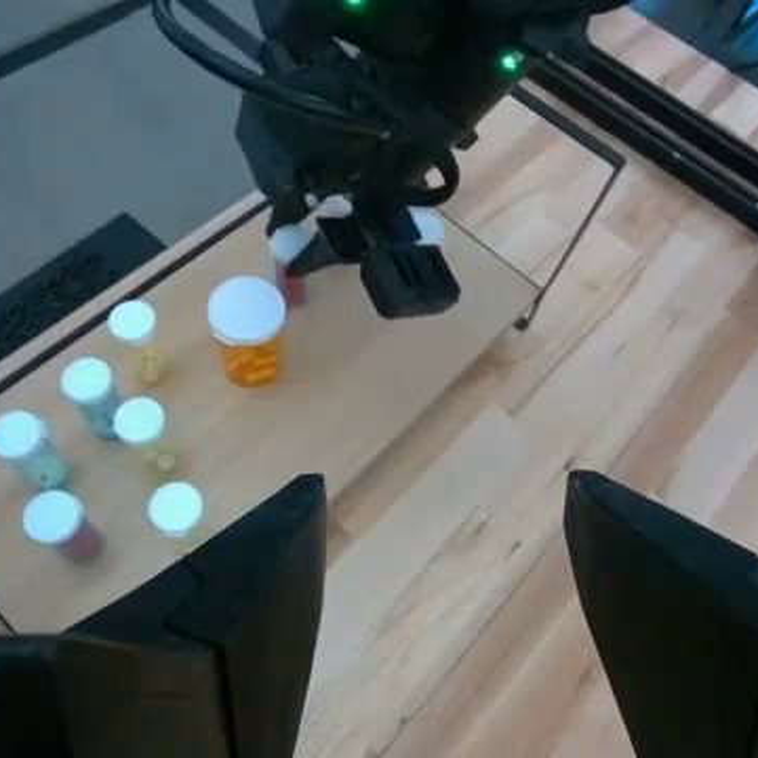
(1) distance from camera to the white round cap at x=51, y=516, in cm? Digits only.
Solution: 33.6
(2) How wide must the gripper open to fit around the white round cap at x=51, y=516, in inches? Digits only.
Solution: 1.1
